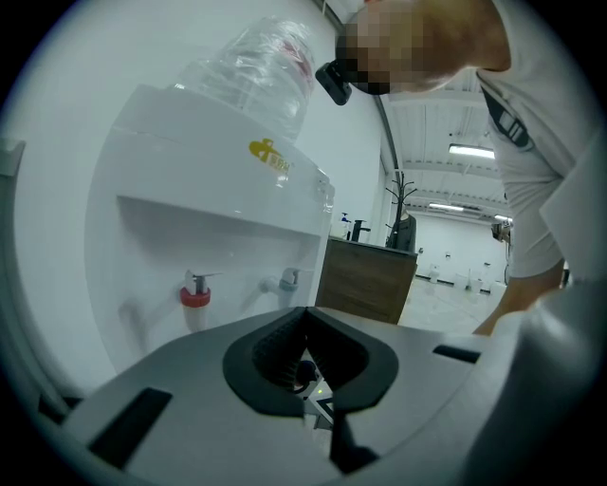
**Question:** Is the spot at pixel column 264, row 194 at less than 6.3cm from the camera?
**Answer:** nope

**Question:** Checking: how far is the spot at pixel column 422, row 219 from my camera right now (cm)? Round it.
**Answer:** 393cm

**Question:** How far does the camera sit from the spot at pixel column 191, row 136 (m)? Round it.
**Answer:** 0.08m

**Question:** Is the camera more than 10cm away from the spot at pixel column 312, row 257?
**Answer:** yep

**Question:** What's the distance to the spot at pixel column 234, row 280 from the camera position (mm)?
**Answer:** 151mm

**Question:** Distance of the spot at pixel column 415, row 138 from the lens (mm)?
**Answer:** 1872mm

